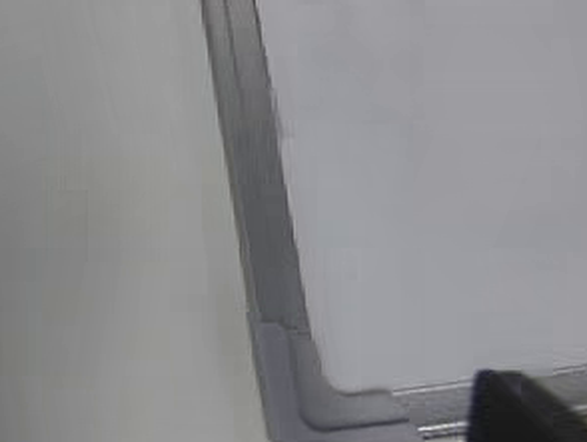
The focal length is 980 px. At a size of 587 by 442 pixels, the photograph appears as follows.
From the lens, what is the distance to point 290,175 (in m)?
0.347

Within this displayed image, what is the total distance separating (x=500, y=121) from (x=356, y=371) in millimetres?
101

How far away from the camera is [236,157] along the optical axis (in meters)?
0.346

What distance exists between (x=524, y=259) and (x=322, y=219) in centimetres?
6.8

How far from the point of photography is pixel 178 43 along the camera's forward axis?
14.17 inches

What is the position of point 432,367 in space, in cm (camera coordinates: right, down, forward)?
(4.5, 4.8, 33.5)

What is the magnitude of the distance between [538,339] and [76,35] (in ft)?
0.637

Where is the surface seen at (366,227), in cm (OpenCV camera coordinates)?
(2.5, 0.2, 34.4)

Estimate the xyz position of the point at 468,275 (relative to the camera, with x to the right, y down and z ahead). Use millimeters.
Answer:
(58, 18, 343)

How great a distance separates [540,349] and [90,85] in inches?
7.09

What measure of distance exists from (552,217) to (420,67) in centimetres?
6.9

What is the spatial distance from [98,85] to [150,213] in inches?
2.07

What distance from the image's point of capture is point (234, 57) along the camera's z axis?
356 mm

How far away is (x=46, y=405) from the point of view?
329 millimetres

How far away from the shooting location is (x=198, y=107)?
13.96 inches

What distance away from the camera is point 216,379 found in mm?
334

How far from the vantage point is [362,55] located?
0.358 meters

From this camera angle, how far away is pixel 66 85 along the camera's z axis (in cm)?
35.4
